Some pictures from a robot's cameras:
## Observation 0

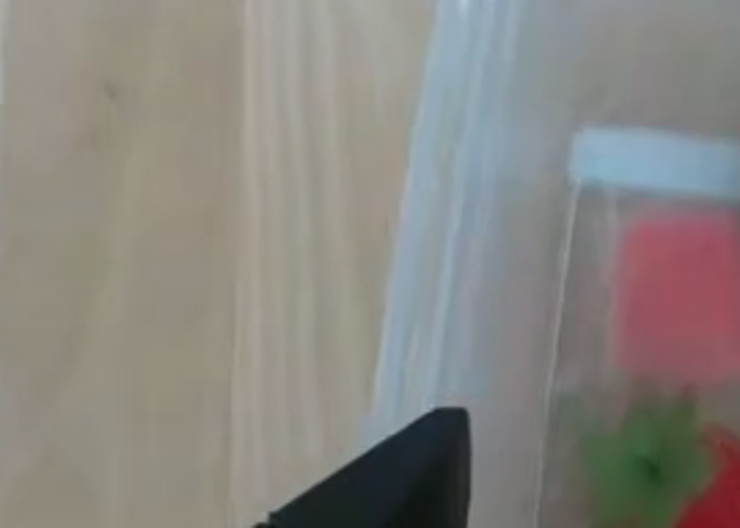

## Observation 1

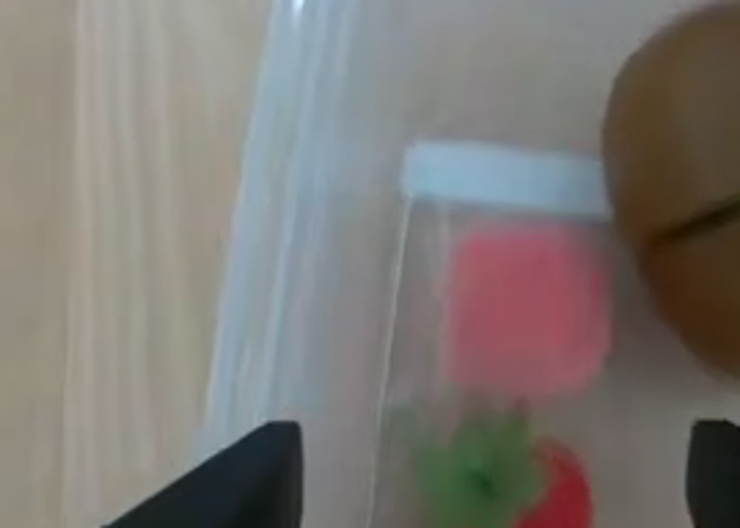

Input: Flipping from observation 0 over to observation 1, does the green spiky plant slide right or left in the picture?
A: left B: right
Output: A
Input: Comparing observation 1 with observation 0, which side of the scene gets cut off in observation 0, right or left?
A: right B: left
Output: A
